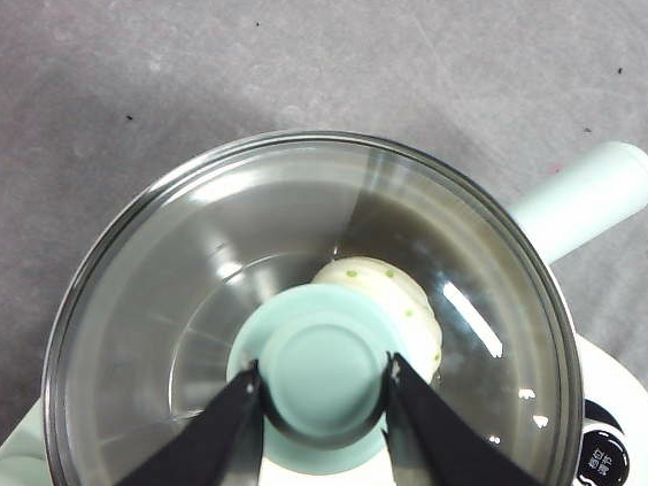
Which of pixel (493, 407) and pixel (106, 56) is the camera farther from?

That would be pixel (106, 56).

depth of pixel (316, 70)
Measure in inches. A rough figure will do.

14 in.

closer one? pixel (178, 237) / pixel (136, 163)

Pretty sure it's pixel (178, 237).

Which is closer: pixel (74, 326), pixel (282, 2)?

Pixel (74, 326) is the nearer one.

I'm wondering how far pixel (136, 163) is from pixel (74, 326). Measure in inches. A rough figure will do.

They're about 7 in apart.

